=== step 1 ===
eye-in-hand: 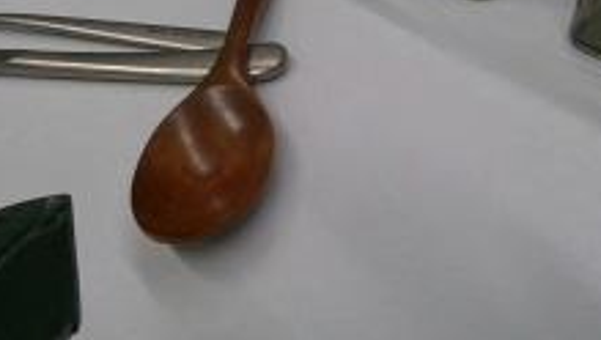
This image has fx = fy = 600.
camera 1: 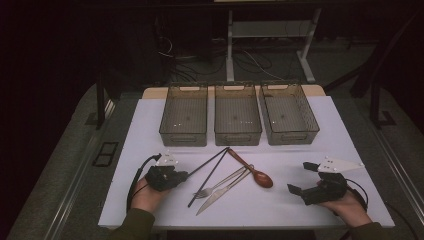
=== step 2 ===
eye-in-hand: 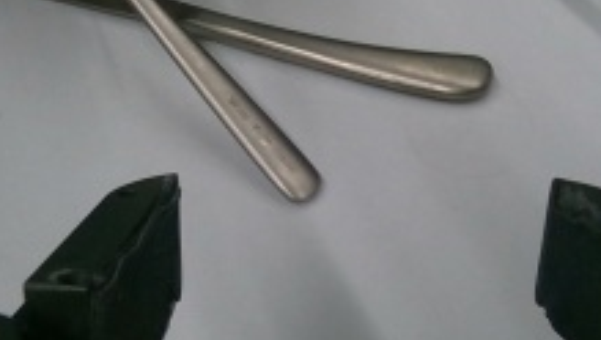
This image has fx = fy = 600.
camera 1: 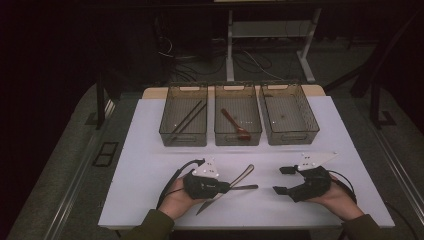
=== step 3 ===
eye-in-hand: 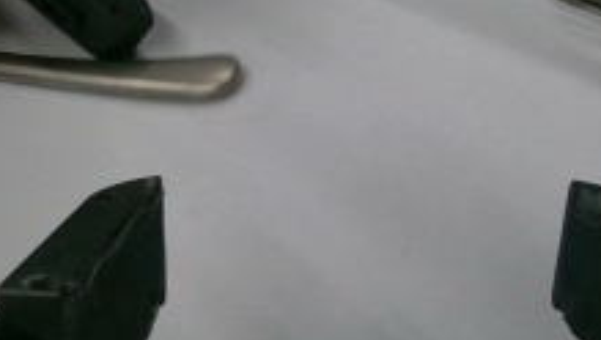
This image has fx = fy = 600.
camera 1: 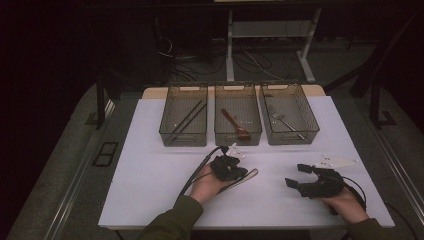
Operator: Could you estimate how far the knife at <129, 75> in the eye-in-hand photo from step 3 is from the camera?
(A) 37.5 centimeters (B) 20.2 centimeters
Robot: (B)
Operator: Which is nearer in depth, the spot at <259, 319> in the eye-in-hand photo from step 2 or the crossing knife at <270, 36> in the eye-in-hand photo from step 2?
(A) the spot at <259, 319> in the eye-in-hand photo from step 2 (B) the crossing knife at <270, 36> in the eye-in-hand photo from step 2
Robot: (A)
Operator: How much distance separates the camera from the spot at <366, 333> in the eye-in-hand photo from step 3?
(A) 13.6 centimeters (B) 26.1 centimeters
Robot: (A)
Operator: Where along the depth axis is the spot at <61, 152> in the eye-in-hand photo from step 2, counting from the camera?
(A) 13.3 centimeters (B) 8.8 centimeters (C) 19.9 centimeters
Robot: (C)
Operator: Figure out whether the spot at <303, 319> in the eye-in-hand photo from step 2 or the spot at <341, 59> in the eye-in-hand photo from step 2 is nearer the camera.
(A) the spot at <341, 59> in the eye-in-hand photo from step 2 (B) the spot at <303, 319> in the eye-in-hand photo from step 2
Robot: (B)
